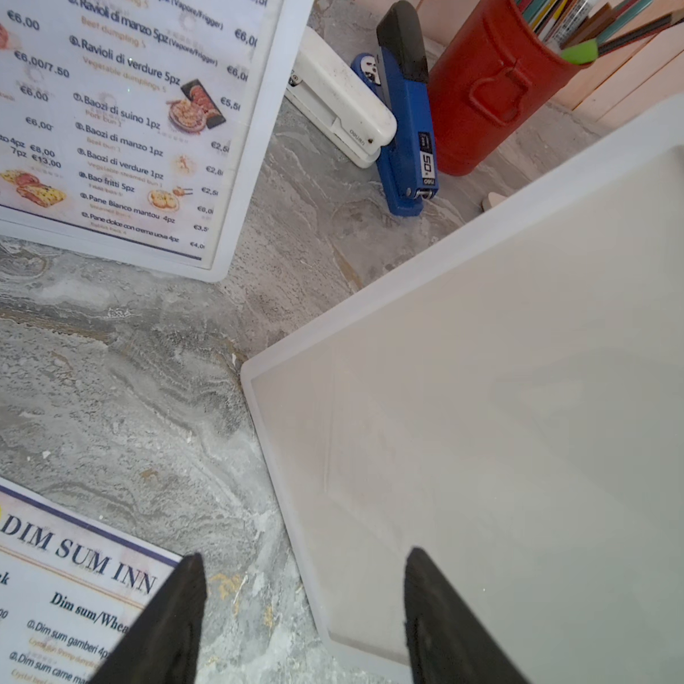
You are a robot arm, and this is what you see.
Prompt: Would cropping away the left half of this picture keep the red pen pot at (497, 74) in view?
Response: Yes

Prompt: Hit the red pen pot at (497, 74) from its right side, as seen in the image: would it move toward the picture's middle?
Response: Yes

